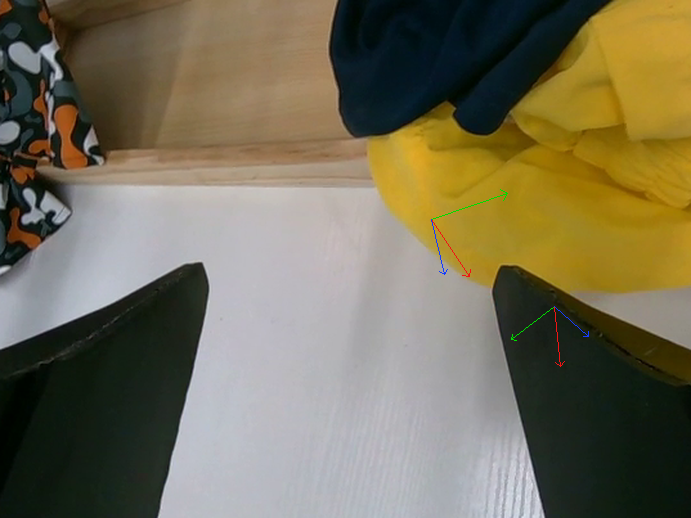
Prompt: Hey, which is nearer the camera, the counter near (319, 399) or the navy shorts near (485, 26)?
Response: the navy shorts

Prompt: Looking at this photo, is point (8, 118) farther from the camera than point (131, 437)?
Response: yes

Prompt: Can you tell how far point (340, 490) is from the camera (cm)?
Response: 32.5 centimetres

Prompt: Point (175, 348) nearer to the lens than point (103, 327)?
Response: no

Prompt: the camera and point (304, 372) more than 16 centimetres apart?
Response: yes

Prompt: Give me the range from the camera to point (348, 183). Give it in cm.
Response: 36.9 centimetres

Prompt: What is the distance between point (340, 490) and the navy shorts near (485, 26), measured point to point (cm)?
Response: 28.0 centimetres

